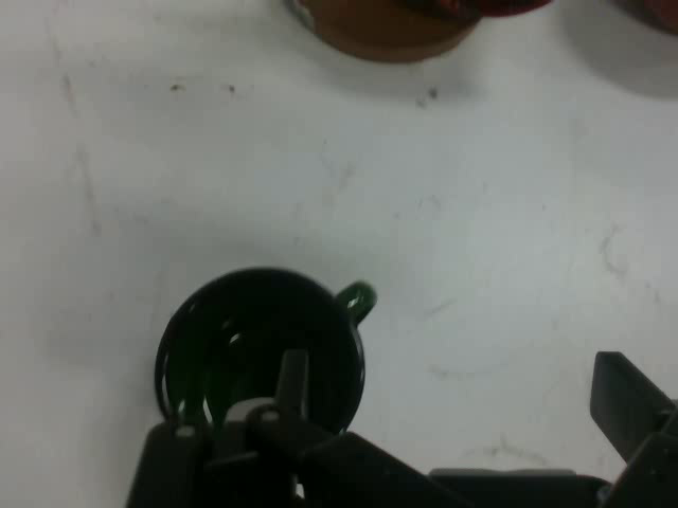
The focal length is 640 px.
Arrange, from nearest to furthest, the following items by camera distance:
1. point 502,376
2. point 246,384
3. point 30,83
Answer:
point 246,384 → point 502,376 → point 30,83

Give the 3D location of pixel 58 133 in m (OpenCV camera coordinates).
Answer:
(-0.173, -0.074, 0.398)

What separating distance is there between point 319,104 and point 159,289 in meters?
0.157

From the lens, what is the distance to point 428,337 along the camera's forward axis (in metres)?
0.370

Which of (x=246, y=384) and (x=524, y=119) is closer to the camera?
(x=246, y=384)

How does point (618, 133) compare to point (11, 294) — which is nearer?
point (11, 294)

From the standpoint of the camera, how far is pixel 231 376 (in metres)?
0.327

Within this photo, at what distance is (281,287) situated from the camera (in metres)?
0.311

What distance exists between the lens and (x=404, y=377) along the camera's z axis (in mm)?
361

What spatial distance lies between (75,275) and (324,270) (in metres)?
0.142

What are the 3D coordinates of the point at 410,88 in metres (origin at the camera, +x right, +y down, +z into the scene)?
(0.047, -0.110, 0.428)

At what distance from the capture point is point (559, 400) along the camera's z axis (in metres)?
0.363

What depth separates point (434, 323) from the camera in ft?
1.225

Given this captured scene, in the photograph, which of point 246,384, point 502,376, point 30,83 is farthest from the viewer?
point 30,83

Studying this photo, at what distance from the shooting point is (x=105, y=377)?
351mm

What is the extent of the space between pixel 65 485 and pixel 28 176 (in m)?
0.181

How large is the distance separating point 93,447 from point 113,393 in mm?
29

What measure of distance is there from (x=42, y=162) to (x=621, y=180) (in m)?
0.361

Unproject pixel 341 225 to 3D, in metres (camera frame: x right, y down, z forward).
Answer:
(0.001, -0.017, 0.391)

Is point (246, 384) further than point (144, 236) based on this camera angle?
No

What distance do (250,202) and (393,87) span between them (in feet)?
0.412

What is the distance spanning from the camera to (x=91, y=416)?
1.127 ft

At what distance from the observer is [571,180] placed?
1.350ft
